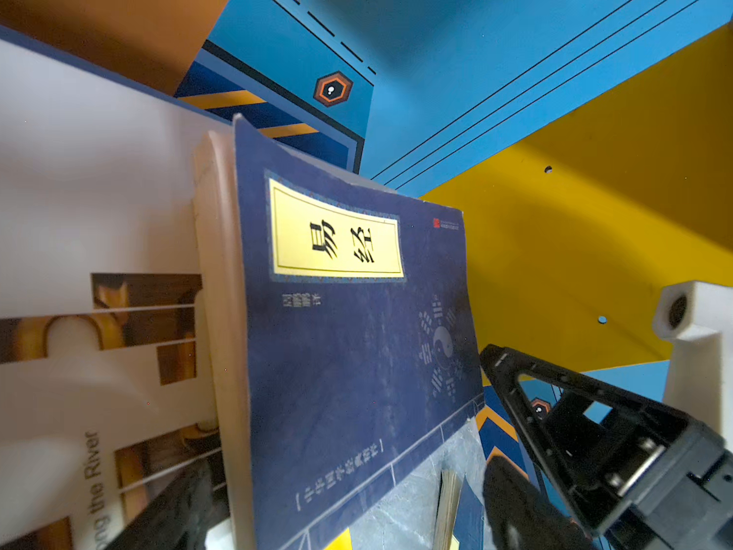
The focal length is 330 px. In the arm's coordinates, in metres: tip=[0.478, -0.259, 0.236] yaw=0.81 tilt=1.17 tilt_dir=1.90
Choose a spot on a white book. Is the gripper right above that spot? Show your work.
White book: at (44, 230)
Spot straight below the gripper: (290, 479)
Offset right in the picture ≈ -0.081 m
Offset up in the picture ≈ 0.062 m
Picture right, in the arm's axes = (cos(yaw), sin(yaw)) = (cos(0.81), sin(0.81)) = (0.689, 0.724)
Picture up, in the arm's axes = (-sin(yaw), cos(yaw)) = (-0.724, 0.689)
Move = offset right × picture right + offset up × picture up = -0.081 × (0.689, 0.724) + 0.062 × (-0.724, 0.689) = (-0.101, -0.016) m
Target = tip + move = (0.478, -0.259) + (-0.101, -0.016) = (0.377, -0.275) m
Distance to move = √((-0.101)² + (-0.016)²) = 0.102 m
Lined up (within 0.02 m)? 0.102 ≥ 0.02, so no
